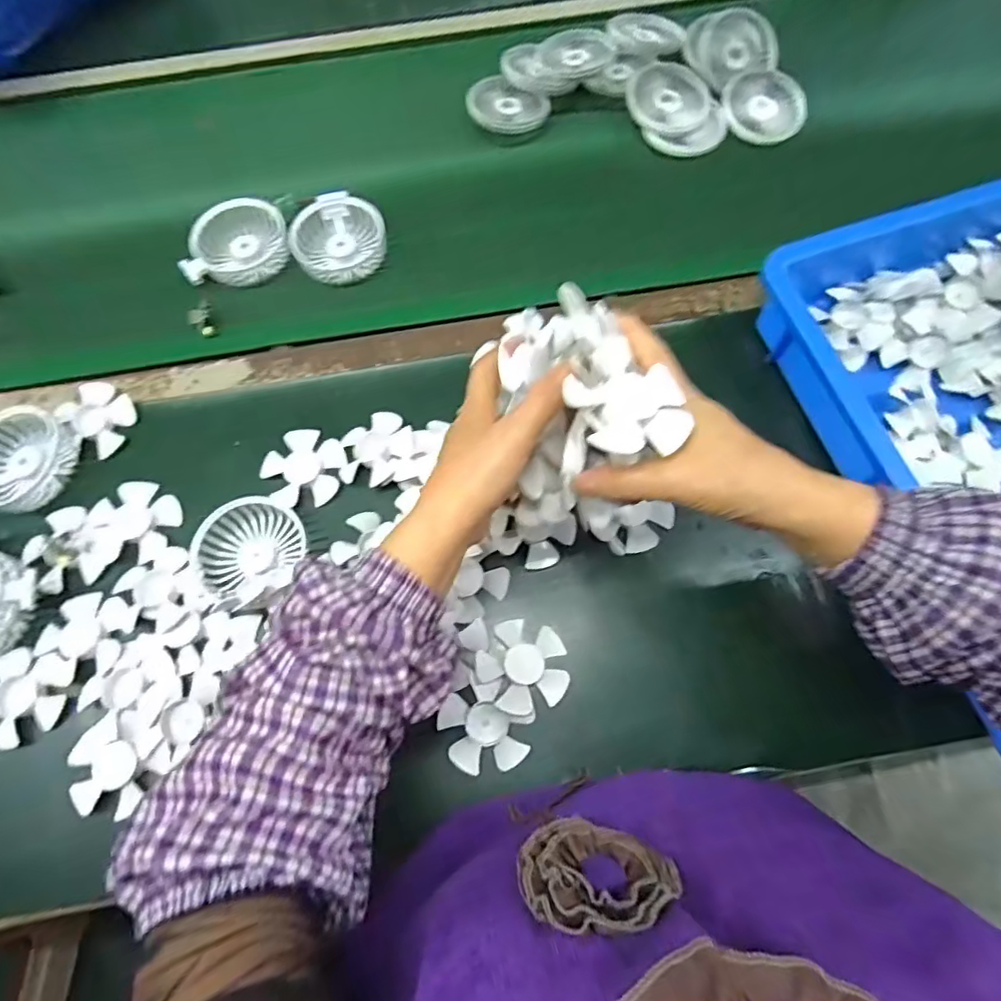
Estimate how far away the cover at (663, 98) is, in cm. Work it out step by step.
Opposite edges: (624, 98), (713, 98)
Real span ≈ 9.7 cm
Span in the image = 713 − 624 = 89 px
Focal length ≈ 570 px
Depth = focal length × real span / span in the image = 570 × 9.7 / 89 = 62.1 cm
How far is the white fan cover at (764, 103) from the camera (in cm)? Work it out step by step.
Opposite edges: (721, 105), (807, 105)
Real span ≈ 9.6 cm
Span in the image = 807 − 721 = 86 px
Depth = focal length × real span / span in the image = 570 × 9.6 / 86 = 63.6 cm
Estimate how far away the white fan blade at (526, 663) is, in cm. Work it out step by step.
Opposite edges: (520, 619), (521, 718)
Real span ≈ 7.6 cm
Span in the image = √((521 − 520)² + (718 − 619)²) = 99 px
Depth = focal length × real span / span in the image = 570 × 7.6 / 99 = 43.8 cm
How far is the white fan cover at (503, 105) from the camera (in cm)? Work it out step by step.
Opposite edges: (467, 91), (543, 126)
Real span ≈ 9.3 cm
Span in the image = √((543 − 467)² + (126 − 91)²) = 84 px
Depth = focal length × real span / span in the image = 570 × 9.3 / 84 = 63.1 cm
